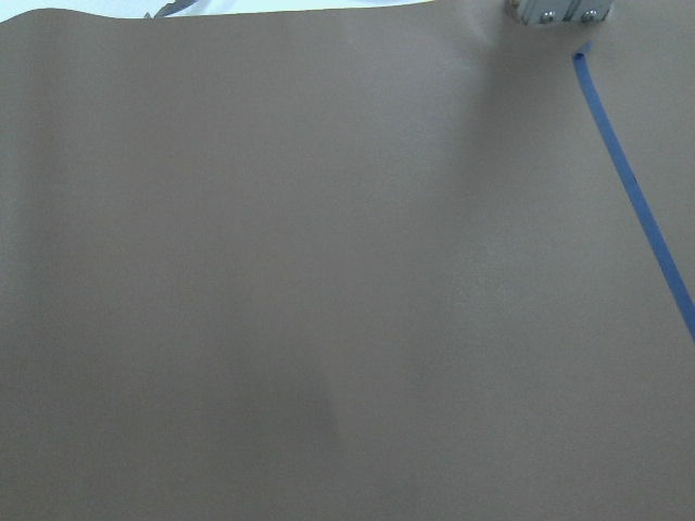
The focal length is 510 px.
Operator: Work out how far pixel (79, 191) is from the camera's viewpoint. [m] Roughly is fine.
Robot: 0.29 m
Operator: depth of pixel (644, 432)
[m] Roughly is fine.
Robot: 0.25 m
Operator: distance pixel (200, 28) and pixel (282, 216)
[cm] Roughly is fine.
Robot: 16 cm
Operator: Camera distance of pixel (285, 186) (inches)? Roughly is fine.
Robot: 12 in
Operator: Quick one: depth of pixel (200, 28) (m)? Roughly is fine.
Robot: 0.34 m
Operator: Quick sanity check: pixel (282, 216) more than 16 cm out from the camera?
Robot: yes
